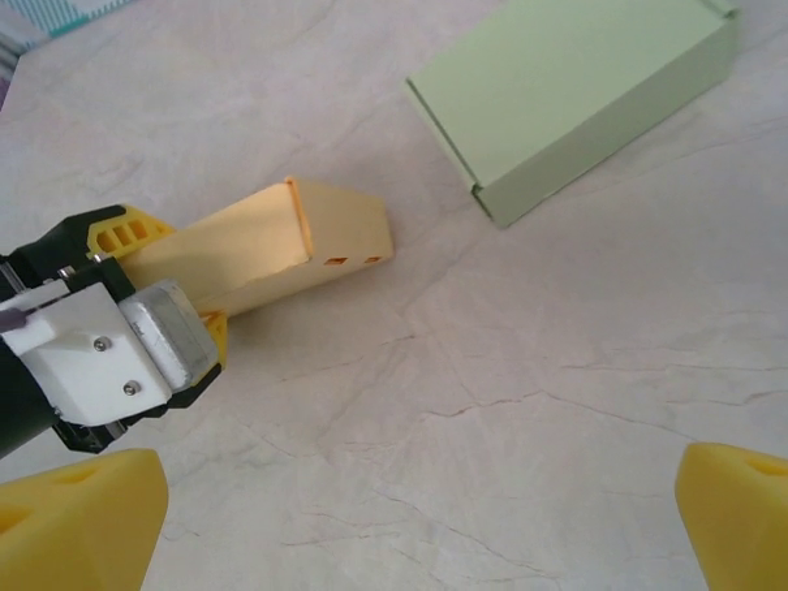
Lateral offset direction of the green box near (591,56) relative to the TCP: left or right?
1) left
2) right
2) right
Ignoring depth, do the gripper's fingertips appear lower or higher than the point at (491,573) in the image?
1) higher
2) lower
1) higher
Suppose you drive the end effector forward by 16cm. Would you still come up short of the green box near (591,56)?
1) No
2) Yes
2) Yes
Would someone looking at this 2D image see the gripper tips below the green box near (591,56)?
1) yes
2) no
1) yes
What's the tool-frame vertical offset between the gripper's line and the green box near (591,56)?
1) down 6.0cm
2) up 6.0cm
2) up 6.0cm
